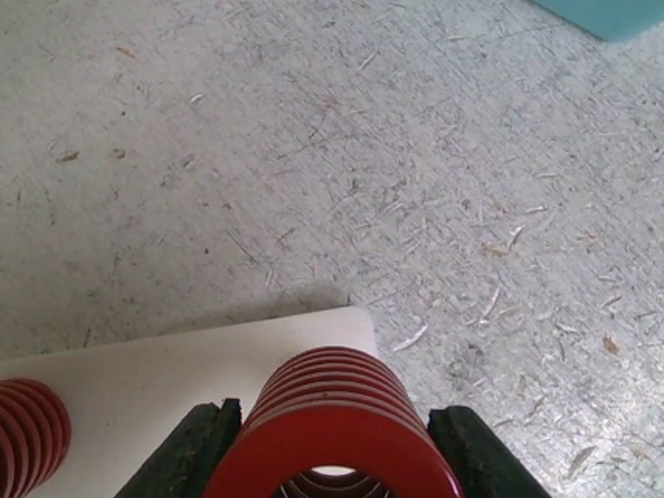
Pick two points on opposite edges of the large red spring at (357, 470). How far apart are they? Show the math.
True span ≈ 2.8 cm
Opposite edges: (216, 470), (450, 470)
Span in pixels = 450 − 216 = 234 px
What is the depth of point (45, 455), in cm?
15.1
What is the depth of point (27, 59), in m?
0.19
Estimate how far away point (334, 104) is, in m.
0.20
